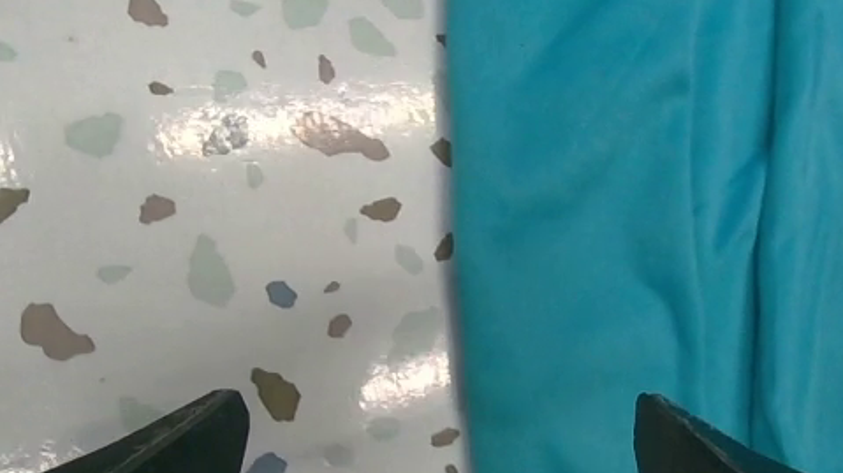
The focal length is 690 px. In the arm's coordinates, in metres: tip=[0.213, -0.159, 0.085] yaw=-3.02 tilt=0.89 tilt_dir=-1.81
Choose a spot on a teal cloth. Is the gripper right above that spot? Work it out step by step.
Teal cloth: at (681, 41)
Spot straight below the gripper: (348, 363)
Offset right in the image ≈ 0.127 m
Offset up in the image ≈ 0.119 m
Image right, in the arm's axes = (cos(yaw), sin(yaw)) = (cos(-3.02), sin(-3.02)) = (-0.993, -0.121)
Image up, in the arm's axes = (-sin(yaw), cos(yaw)) = (0.121, -0.993)
Move = offset right · image right + offset up · image up = 0.127 · (-0.993, -0.121) + 0.119 · (0.121, -0.993) = (-0.112, -0.134) m
Target = tip + move = (0.213, -0.159) + (-0.112, -0.134) = (0.101, -0.293) m
Length of the move = √((-0.112)² + (-0.134)²) = 0.175 m
Lined up (within 0.02 m)? 0.175 ≥ 0.02, so no
